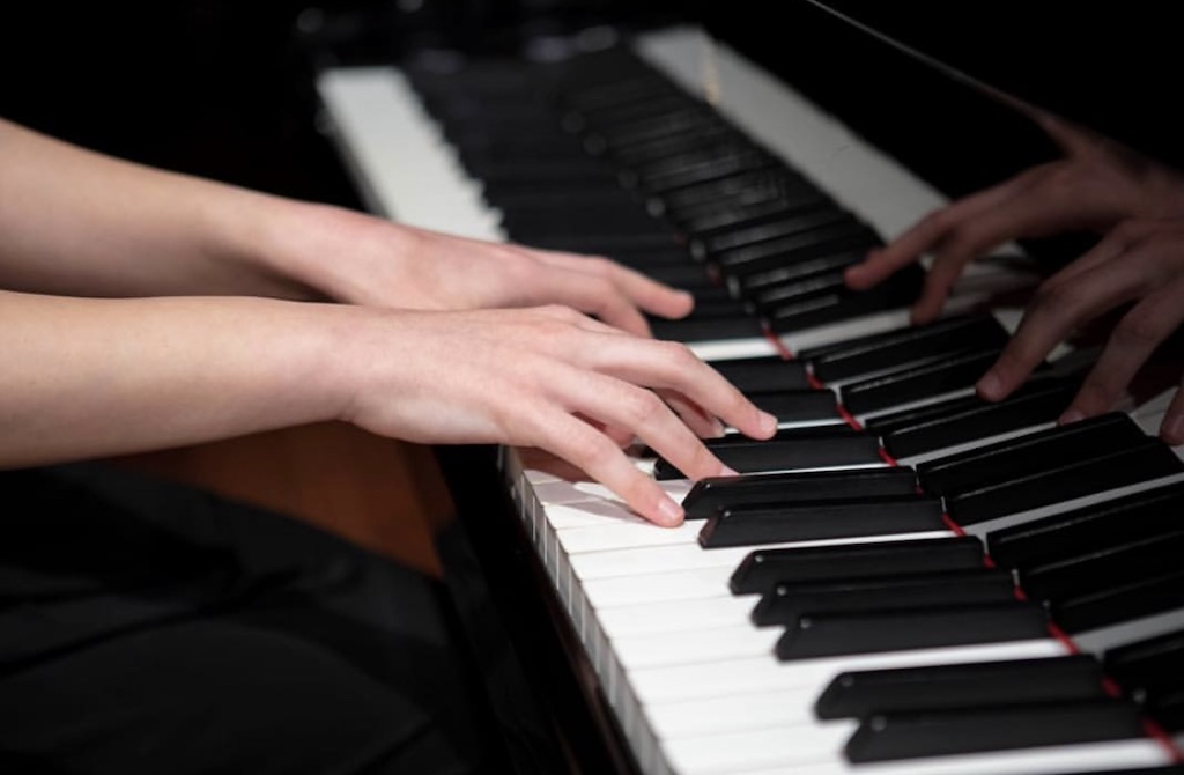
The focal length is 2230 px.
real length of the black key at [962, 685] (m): 0.09
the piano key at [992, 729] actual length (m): 0.09
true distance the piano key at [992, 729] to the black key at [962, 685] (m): 0.02
